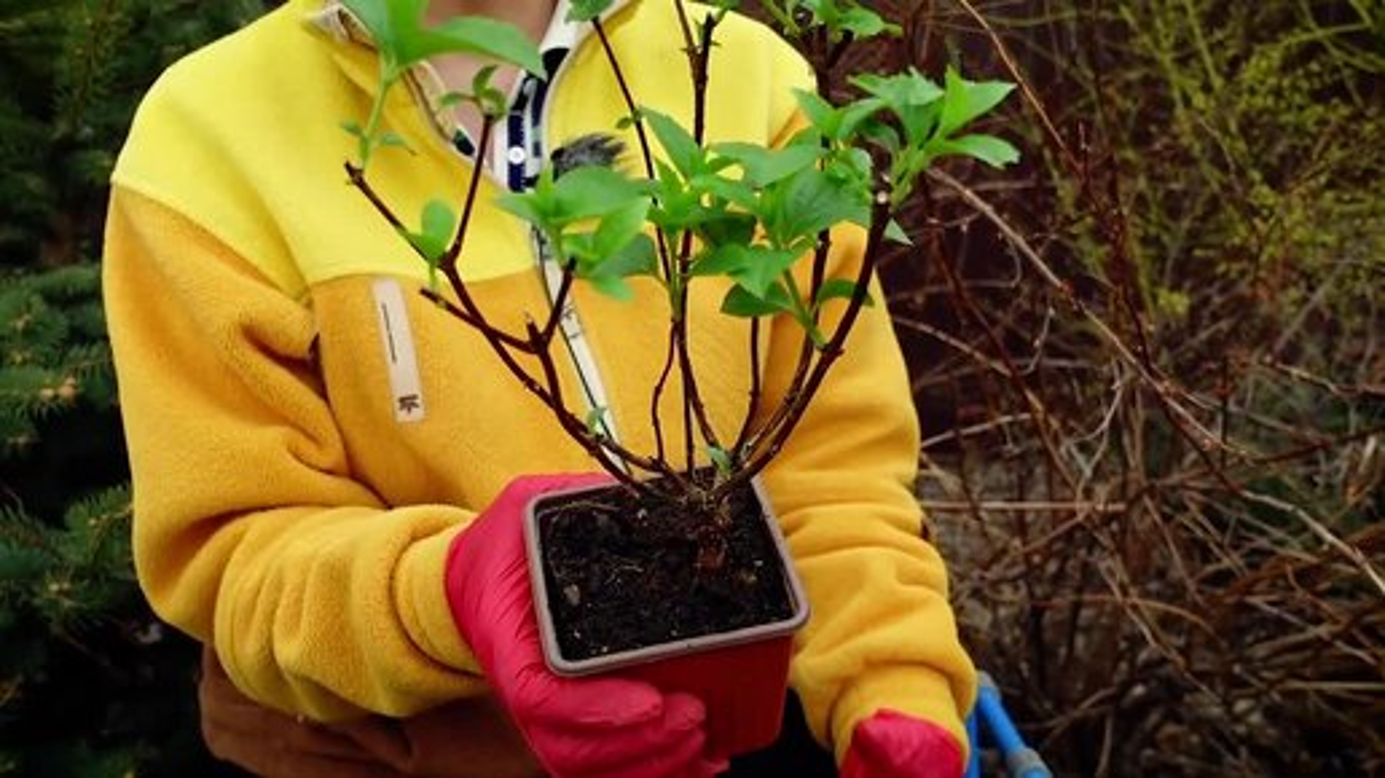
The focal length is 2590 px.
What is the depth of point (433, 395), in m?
1.297
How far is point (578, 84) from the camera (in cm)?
134.8
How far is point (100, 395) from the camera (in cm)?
156.5
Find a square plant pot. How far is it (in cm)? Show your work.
Position in the image: (675, 615)
Edge pixels: (524, 527), (787, 669)
Span in the image = √((787 − 524)² + (669 − 527)²) = 299 px
True span ≈ 12.5 cm
Depth = focal length × true span / span in the image = 2590 × 12.5 / 299 = 108.3 cm
